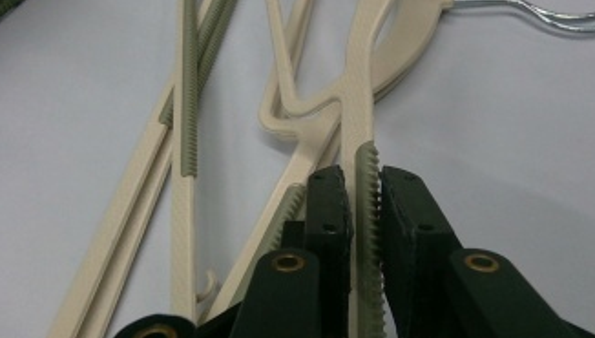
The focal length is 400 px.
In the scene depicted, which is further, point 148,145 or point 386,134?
point 148,145

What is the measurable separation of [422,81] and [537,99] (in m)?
0.046

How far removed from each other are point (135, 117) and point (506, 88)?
0.582ft

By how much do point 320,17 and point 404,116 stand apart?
0.078 metres

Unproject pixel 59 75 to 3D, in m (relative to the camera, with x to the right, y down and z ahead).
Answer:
(-0.143, -0.056, 0.249)

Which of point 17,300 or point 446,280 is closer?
point 446,280

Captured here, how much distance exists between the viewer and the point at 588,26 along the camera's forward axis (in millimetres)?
157

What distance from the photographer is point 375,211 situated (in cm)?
9.2

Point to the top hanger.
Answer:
[365,139]

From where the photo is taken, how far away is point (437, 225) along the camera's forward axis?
73mm

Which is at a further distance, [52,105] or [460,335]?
[52,105]

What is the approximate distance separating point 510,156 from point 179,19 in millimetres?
193

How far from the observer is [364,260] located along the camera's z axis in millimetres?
87

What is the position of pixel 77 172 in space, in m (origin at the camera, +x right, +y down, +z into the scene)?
(-0.109, 0.002, 0.205)

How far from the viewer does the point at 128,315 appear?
0.158m

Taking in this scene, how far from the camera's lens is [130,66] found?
234mm

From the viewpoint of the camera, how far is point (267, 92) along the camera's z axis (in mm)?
189

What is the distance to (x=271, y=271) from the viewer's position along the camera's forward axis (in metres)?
0.068
